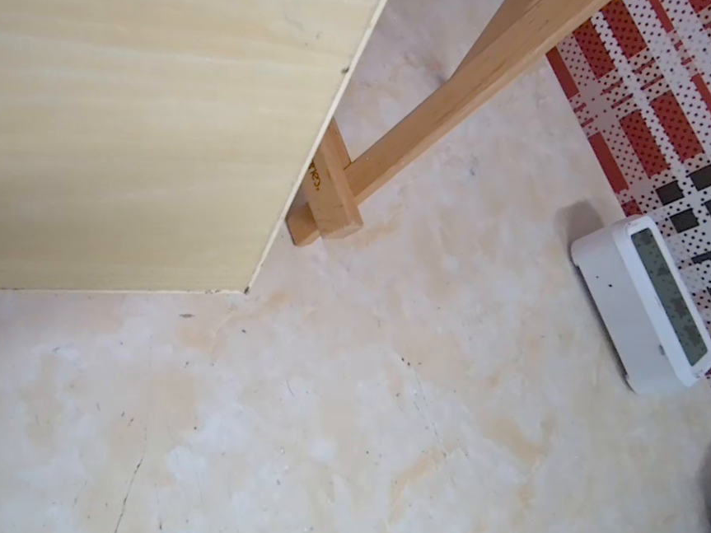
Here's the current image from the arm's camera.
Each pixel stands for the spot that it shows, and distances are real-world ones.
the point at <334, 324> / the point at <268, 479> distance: 9.7 centimeters
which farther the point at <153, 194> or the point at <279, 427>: The point at <279, 427>
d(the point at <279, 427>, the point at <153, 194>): 15.6 centimeters
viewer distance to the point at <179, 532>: 25.6 centimeters
